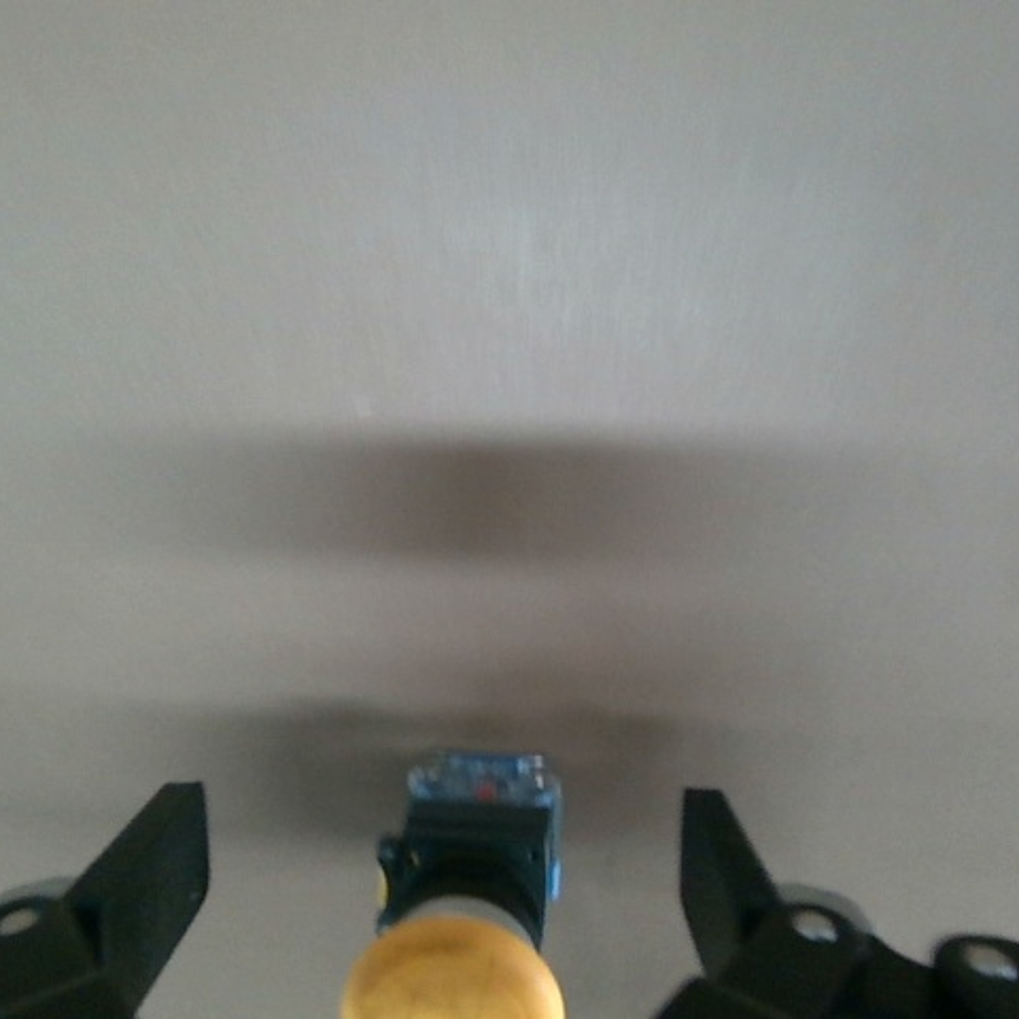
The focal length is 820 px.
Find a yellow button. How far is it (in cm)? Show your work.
Position in the image: (457, 935)
Endpoints: (353, 964), (546, 964)
Size in the image = 546 - 353 = 193 px
Physical size ~ 3.4 cm
Depth = focal length * physical size / size in the image = 820 * 3.4 / 193 = 14.4 cm
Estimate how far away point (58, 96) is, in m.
0.193
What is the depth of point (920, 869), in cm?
21.3
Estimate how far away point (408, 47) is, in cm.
18.8
